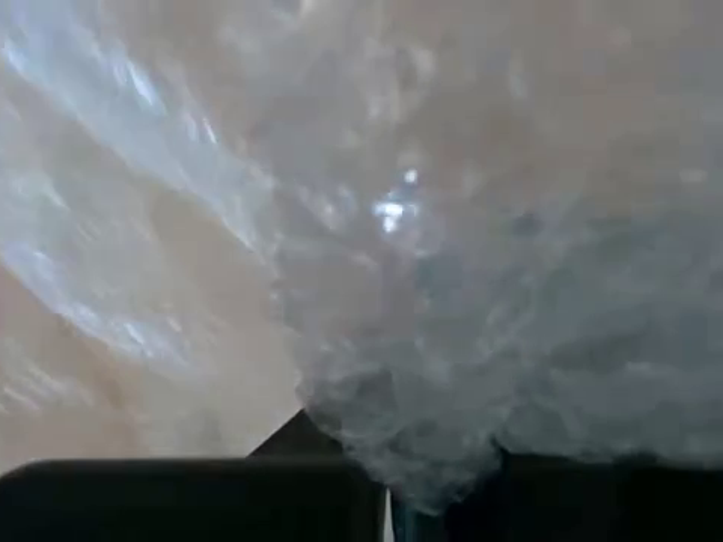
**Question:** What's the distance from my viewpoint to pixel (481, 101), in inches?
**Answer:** roughly 8.3 in

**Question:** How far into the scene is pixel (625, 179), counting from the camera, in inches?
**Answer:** roughly 7.9 in

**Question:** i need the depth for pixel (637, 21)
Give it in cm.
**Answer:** roughly 20.7 cm

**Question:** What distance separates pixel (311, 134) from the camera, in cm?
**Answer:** roughly 21.8 cm

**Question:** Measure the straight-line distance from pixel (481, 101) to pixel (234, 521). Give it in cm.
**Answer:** roughly 20.9 cm

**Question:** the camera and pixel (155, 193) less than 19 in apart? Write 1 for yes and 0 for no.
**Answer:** 1

